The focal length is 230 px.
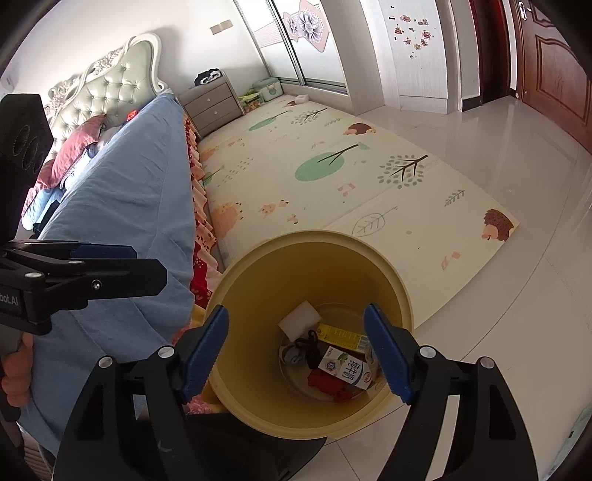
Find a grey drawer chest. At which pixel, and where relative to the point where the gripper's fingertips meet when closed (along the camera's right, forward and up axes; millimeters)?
(211, 105), offset (-655, 1322, 1170)

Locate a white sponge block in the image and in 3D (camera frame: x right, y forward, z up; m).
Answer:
(299, 320), at (0.010, 0.468, -0.151)

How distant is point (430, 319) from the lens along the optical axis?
44.5 centimetres

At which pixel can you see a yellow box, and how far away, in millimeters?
(342, 336), 442 millimeters

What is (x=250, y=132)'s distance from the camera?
4.289 ft

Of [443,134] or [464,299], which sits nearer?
[464,299]

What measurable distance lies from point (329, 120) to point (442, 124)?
2.006ft

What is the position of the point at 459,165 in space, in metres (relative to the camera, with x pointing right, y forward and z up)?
(0.632, 0.660, 0.322)

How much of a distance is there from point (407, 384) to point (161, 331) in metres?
0.282

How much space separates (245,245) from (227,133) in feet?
3.733

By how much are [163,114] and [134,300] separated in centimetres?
102.6

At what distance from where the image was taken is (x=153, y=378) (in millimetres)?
56

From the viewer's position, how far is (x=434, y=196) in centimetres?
62.1

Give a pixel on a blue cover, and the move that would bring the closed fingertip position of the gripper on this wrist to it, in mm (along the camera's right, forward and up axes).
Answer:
(123,192), offset (-301, 176, 135)

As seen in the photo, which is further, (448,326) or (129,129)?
(129,129)

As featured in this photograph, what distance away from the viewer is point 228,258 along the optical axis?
73.5 cm

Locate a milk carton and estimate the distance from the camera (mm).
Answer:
(345, 369), 403 mm

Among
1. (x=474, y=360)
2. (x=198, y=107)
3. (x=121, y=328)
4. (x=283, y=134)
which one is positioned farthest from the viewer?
(x=198, y=107)

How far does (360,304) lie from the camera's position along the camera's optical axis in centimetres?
44.5

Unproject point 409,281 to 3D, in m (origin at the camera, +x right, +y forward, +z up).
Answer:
(0.286, 0.511, -0.081)

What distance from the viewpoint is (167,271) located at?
0.319m

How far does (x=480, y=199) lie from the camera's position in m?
0.555
